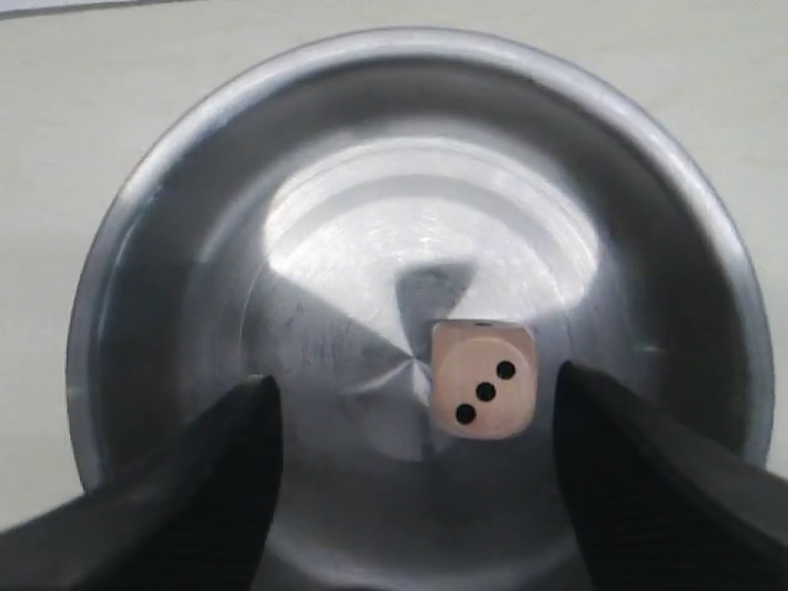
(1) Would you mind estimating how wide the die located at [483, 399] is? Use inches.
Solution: 1.1 in
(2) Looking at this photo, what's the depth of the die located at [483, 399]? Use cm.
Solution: 16.4 cm
